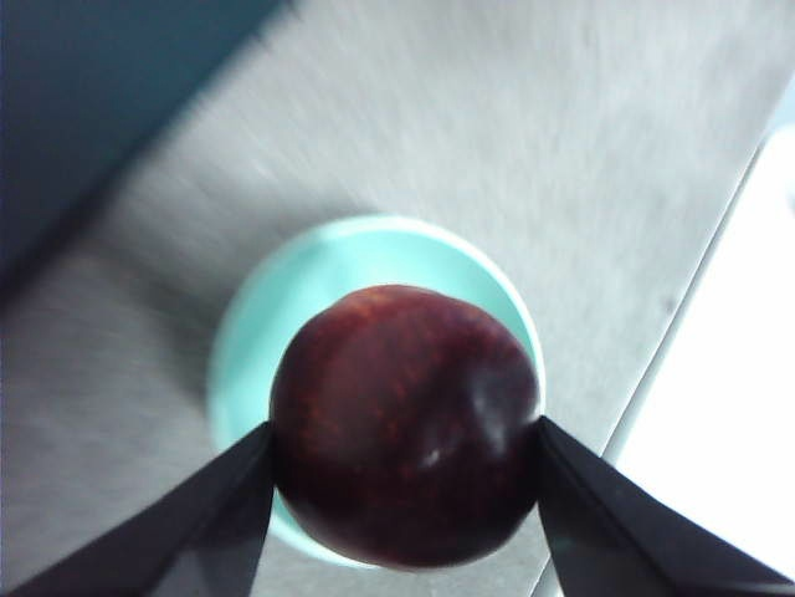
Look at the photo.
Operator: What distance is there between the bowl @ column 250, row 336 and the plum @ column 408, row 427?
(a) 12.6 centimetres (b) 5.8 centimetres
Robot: (a)
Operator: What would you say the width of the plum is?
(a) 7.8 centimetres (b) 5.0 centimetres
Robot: (b)
